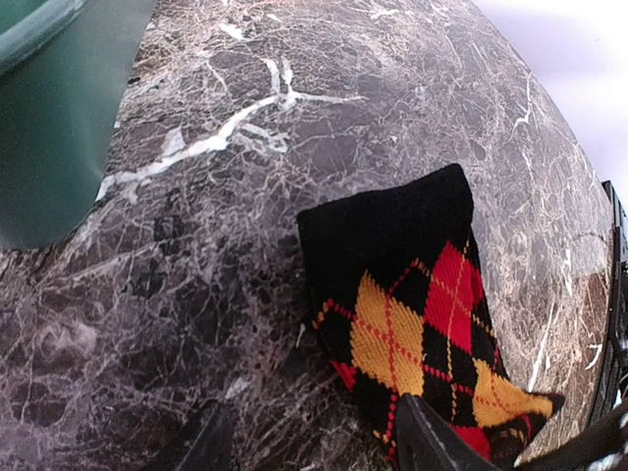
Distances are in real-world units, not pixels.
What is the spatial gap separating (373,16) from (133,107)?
0.183m

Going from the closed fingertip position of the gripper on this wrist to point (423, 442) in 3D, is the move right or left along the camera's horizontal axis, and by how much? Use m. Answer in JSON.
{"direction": "right", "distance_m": 0.025}

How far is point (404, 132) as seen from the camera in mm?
173

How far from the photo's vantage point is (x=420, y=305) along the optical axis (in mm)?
127

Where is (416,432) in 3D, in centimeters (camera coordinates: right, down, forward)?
(2.7, 4.8, 7.0)

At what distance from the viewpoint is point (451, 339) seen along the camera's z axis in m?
0.130

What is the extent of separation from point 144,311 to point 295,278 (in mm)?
54

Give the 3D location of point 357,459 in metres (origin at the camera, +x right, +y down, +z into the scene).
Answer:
(0.020, 0.086, 0.110)

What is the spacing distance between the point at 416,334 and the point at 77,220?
128mm

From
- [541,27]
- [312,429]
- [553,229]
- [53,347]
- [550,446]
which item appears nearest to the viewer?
[53,347]

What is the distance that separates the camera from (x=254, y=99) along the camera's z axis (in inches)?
5.43

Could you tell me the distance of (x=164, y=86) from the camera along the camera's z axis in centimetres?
12.2

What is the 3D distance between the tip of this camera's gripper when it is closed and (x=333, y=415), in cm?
2.4

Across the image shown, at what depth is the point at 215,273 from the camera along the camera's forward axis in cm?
11.0

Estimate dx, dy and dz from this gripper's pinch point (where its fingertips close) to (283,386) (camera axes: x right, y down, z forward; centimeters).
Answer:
(-1.0, -0.3, 1.6)

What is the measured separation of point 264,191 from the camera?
0.127 m

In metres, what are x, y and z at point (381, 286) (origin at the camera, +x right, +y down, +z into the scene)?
(0.028, 0.018, 0.123)

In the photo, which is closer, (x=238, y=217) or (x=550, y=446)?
(x=238, y=217)

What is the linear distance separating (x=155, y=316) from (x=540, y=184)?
0.959 feet

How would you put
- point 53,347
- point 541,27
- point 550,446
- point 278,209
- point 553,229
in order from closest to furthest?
point 53,347
point 278,209
point 550,446
point 553,229
point 541,27

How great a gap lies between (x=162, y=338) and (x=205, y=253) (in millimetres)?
32

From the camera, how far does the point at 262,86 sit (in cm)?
14.2

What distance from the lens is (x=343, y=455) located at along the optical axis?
0.355ft

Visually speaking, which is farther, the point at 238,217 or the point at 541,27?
the point at 541,27

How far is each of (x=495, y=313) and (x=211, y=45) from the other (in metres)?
0.202

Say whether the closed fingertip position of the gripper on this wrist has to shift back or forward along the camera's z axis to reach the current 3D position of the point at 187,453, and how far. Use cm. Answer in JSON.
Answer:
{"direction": "back", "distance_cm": 3.2}

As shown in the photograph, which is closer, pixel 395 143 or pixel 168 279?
pixel 168 279
